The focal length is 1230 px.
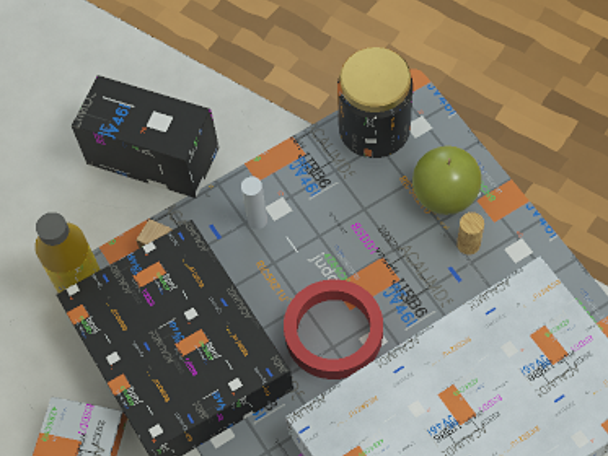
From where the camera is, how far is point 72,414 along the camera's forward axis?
1223 millimetres

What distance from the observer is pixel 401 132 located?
1340mm

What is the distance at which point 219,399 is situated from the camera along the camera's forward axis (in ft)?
3.904

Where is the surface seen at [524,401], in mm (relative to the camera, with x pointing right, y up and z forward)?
(211, -166, 1177)

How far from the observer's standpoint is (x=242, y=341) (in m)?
1.217

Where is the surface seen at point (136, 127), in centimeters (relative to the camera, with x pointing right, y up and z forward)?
(-17.7, 10.5, 130.7)

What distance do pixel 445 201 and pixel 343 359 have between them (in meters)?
0.199

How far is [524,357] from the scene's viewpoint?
1198 mm

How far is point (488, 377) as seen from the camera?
1190 millimetres

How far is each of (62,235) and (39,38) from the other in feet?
1.189

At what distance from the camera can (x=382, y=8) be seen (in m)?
2.228

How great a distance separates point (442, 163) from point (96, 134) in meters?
0.364

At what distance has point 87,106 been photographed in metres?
1.322

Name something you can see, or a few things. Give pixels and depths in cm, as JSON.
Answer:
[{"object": "box", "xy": [470, 422], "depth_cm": 117.0}, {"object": "bottle", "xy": [64, 251], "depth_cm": 121.5}, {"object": "cylinder", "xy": [470, 233], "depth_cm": 126.9}, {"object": "jar", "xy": [375, 101], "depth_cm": 127.8}]
